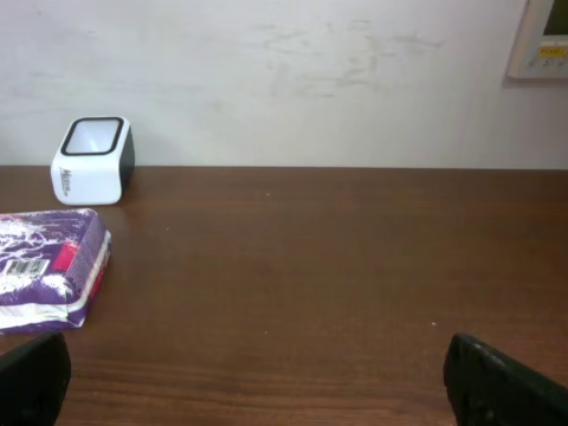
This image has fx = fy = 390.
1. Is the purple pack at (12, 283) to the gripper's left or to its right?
Left
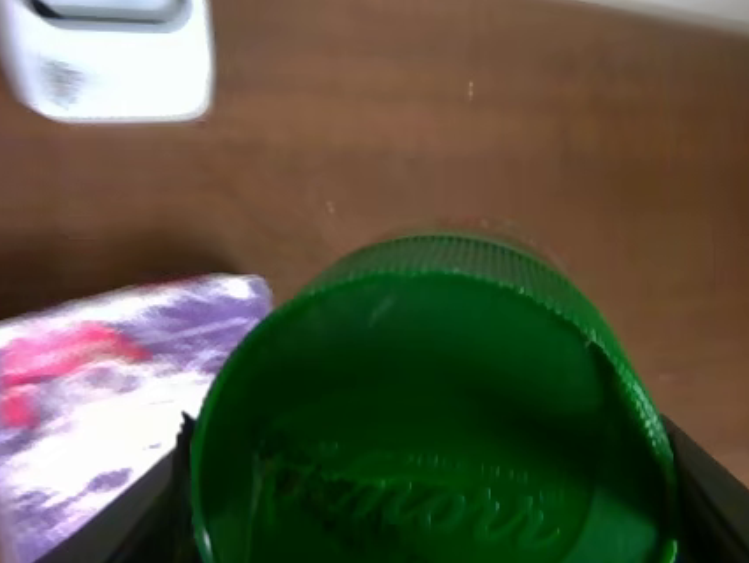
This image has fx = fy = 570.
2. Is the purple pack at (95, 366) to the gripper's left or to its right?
Left
